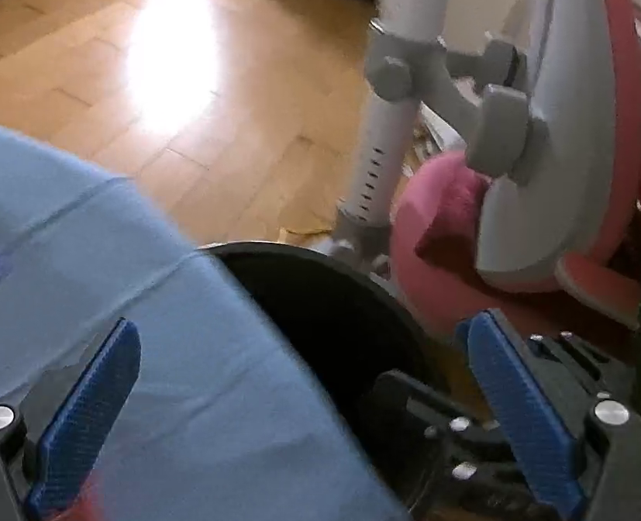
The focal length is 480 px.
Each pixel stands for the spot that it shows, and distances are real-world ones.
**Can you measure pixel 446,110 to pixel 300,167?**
approx. 77.4 centimeters

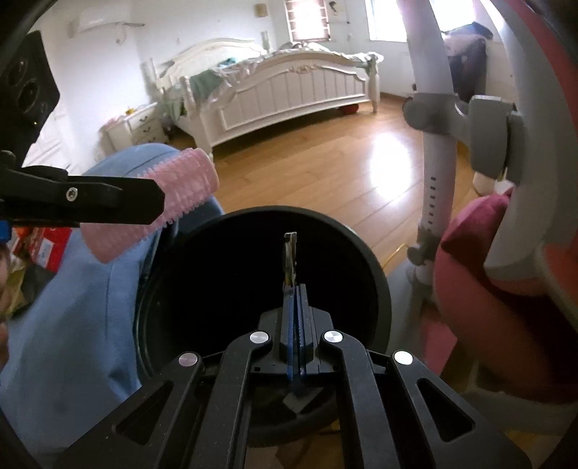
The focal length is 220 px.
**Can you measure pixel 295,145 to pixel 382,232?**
approx. 101.4 centimeters

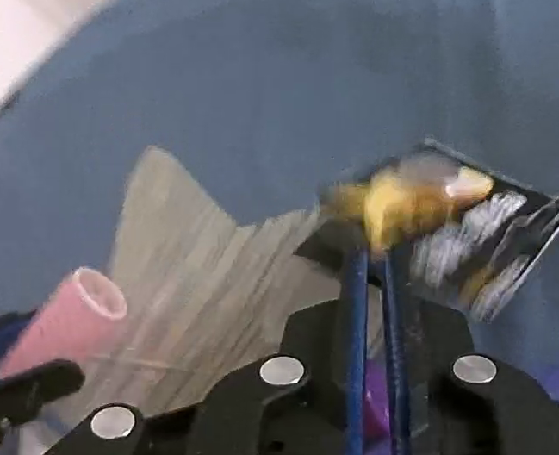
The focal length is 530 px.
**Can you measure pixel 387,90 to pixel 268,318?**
approx. 10.4 centimeters

